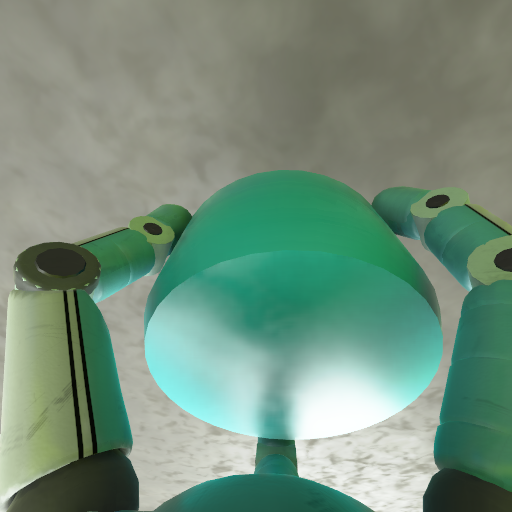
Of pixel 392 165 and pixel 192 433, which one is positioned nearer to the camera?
pixel 392 165

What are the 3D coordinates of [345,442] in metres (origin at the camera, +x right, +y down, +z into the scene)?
(0.153, 0.320, 0.472)

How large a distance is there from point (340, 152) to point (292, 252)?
0.563ft

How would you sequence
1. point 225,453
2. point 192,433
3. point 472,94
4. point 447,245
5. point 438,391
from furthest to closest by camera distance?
point 225,453, point 192,433, point 438,391, point 472,94, point 447,245

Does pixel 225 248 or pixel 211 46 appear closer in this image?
pixel 225 248

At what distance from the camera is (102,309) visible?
0.312 m

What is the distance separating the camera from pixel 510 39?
0.556 ft

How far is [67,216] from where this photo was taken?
0.812ft

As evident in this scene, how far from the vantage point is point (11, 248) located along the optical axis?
26.9 centimetres

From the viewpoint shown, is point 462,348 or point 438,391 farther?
point 438,391

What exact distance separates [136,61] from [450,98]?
0.698 ft

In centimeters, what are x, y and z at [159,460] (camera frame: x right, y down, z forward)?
(-18.9, 40.1, 53.9)

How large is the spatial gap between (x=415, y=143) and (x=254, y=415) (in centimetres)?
21.2

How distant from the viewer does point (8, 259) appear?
0.277m

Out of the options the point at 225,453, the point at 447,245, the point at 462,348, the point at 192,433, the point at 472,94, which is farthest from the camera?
the point at 225,453

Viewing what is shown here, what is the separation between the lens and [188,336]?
0.267 feet

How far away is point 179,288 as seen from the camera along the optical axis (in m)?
0.075

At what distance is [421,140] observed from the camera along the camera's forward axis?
0.203 meters

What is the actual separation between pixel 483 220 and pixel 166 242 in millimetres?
96

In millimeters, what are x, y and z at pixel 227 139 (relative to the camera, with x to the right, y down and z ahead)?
(-21, -88, 207)

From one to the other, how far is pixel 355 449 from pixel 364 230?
0.558 m

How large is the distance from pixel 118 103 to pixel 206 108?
2.47 inches

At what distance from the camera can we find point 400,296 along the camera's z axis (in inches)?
2.83
